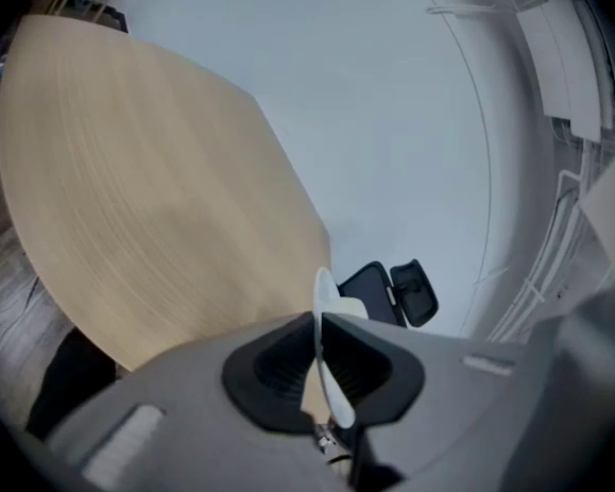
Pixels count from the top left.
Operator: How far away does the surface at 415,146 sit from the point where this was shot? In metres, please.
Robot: 0.750 metres
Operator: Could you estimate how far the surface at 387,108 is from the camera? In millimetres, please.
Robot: 654 millimetres
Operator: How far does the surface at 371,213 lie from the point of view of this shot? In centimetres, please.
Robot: 100.0 centimetres
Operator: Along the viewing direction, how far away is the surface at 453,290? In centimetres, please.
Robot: 140.0 centimetres
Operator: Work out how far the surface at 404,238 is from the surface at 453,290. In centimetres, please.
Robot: 110.1 centimetres
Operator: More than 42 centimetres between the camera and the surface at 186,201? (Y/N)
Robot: N
